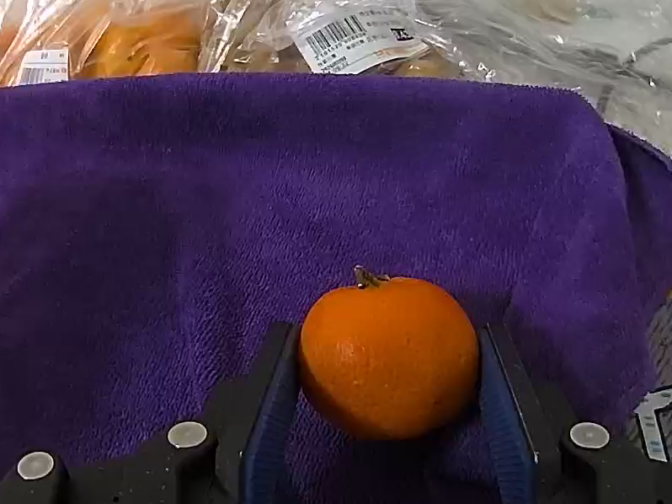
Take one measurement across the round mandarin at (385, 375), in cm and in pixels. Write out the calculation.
Physical span ≈ 3.5 cm
Edge pixels: (373, 440), (405, 277)
Span in the image = sqrt((405 - 373)^2 + (440 - 277)^2) = 166 px
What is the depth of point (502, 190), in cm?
16.7
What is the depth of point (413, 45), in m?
0.199
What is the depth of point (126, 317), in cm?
15.4
